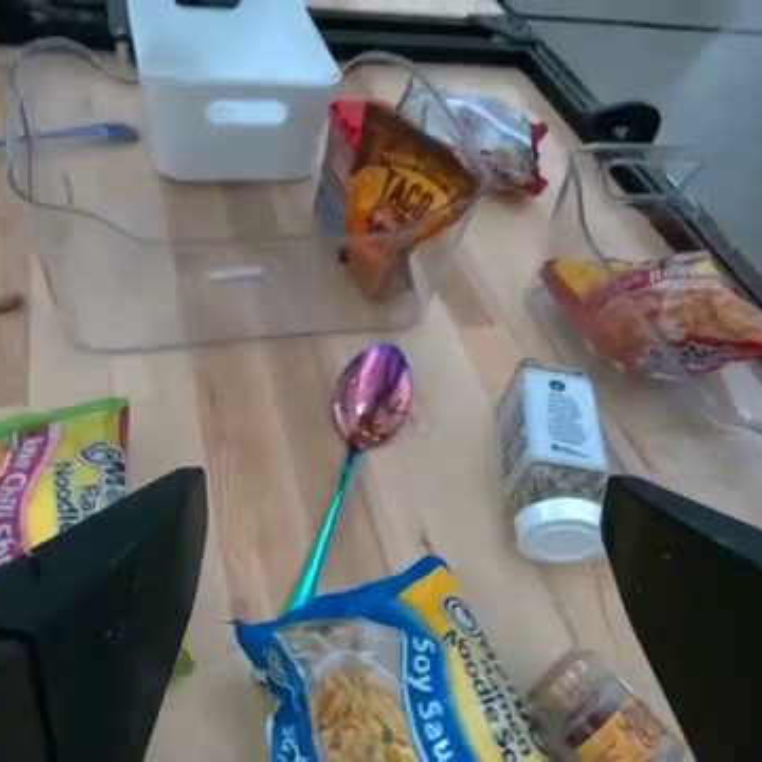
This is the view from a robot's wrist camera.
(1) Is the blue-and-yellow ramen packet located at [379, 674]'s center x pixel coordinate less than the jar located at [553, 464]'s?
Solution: yes
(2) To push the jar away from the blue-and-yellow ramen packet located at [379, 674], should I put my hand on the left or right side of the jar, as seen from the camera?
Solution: left
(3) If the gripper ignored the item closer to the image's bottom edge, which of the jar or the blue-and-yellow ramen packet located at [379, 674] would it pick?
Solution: the jar
